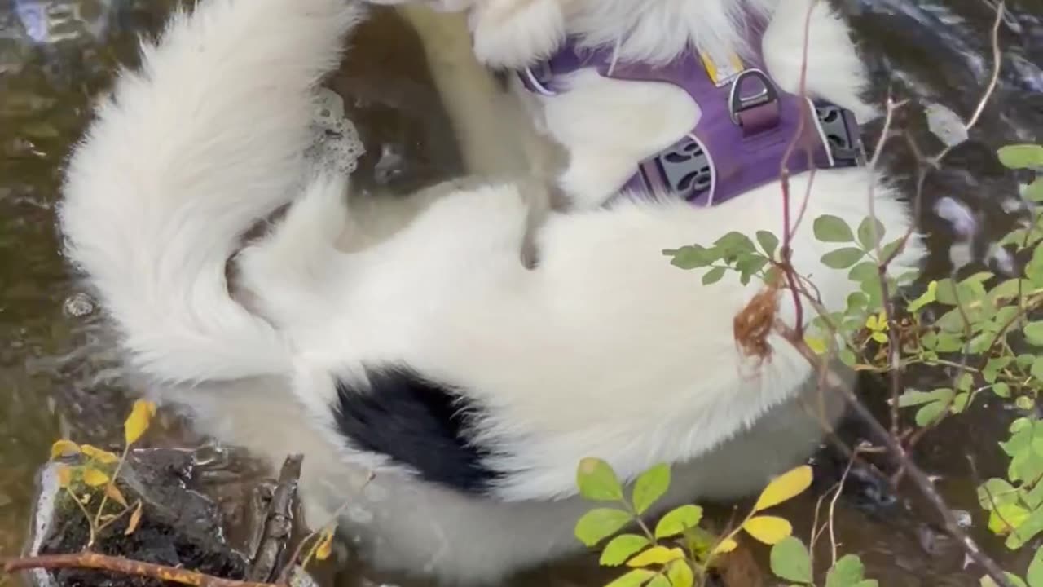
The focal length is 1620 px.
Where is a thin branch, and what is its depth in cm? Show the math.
Pixel: (315, 534)
Endpoints: (278, 583), (373, 472)
Apparent size = sqrt((373 - 278)^2 + (583 - 472)^2) = 146 px
Actual size: about 10.3 cm
Distance = focal length * actual size / apparent size = 1620 * 10.3 / 146 = 114.3 cm
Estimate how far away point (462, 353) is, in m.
1.203
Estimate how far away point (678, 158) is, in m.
1.290
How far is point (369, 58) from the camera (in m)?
1.548
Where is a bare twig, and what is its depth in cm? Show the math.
Pixel: (278, 521)
Endpoints: (261, 580), (297, 454)
Apparent size = sqrt((297 - 261)^2 + (580 - 454)^2) = 131 px
Actual size: about 9.7 cm
Distance = focal length * actual size / apparent size = 1620 * 9.7 / 131 = 120.0 cm
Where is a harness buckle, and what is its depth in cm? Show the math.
Pixel: (841, 134)
Endpoints: (823, 101), (857, 166)
Apparent size = sqrt((857 - 823)^2 + (166 - 101)^2) = 73 px
Actual size: about 5.9 cm
Distance = focal length * actual size / apparent size = 1620 * 5.9 / 73 = 130.9 cm
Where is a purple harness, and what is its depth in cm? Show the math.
Pixel: (722, 125)
Endpoints: (518, 74), (863, 159)
Apparent size = sqrt((863 - 518)^2 + (159 - 74)^2) = 355 px
Actual size: about 28.1 cm
Distance = focal length * actual size / apparent size = 1620 * 28.1 / 355 = 128.2 cm
